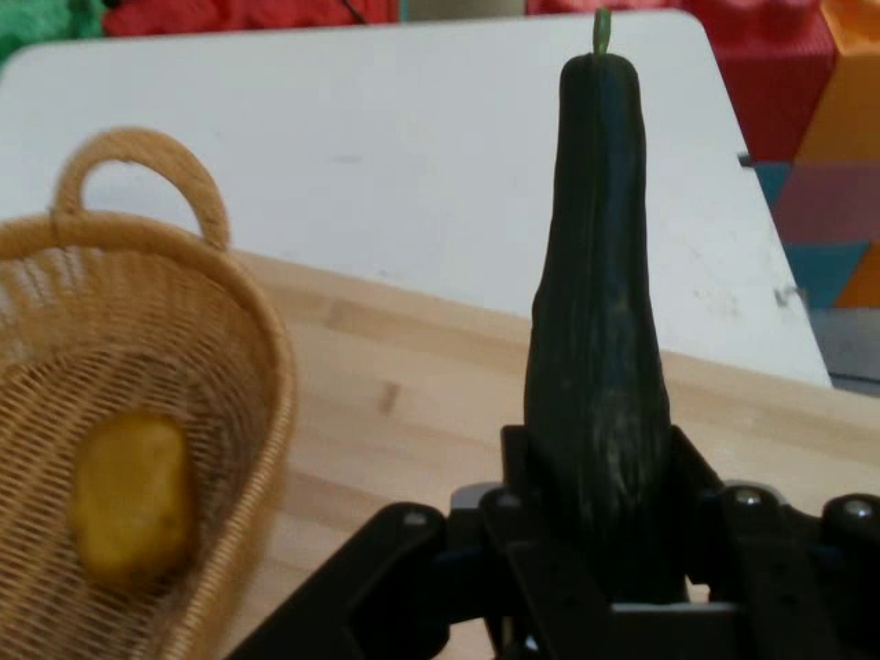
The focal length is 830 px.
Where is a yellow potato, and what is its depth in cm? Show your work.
Location: (128, 503)
Edge pixels: (133, 411), (133, 594)
Span in the image = 594 - 411 = 183 px
Actual span ≈ 8.7 cm
Distance = focal length * actual span / span in the image = 830 * 8.7 / 183 = 39.5 cm
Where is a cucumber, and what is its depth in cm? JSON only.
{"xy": [600, 343], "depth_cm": 16.7}
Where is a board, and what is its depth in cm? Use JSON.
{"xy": [411, 413], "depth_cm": 47.8}
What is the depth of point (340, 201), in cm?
60.6
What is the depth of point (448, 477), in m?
0.453
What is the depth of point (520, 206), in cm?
59.4
